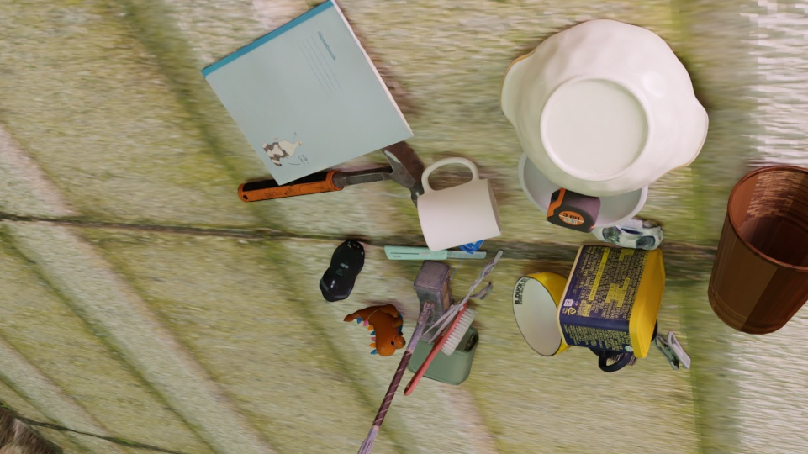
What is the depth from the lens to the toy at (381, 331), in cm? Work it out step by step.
Opposite edges: (344, 320), (403, 320)
Real size across the view ~ 9.7 cm
Size in pixels = 403 - 344 = 59 px
Focal length ~ 770 px
Depth = focal length * real size / size in pixels = 770 * 9.7 / 59 = 126.6 cm
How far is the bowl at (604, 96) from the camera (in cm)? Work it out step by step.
Opposite edges: (523, 152), (685, 67)
Real size across the view ~ 18.5 cm
Size in pixels = sqrt((685 - 523)**2 + (152 - 67)**2) = 183 px
Depth = focal length * real size / size in pixels = 770 * 18.5 / 183 = 77.8 cm
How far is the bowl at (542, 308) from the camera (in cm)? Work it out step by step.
Opposite edges: (541, 272), (543, 356)
Real size across the view ~ 11.7 cm
Size in pixels = sqrt((543 - 541)**2 + (356 - 272)**2) = 84 px
Depth = focal length * real size / size in pixels = 770 * 11.7 / 84 = 107.2 cm
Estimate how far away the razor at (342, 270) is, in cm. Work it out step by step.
Opposite edges: (357, 239), (328, 301)
Real size across the view ~ 10.6 cm
Size in pixels = sqrt((357 - 328)**2 + (301 - 239)**2) = 68 px
Depth = focal length * real size / size in pixels = 770 * 10.6 / 68 = 120.0 cm
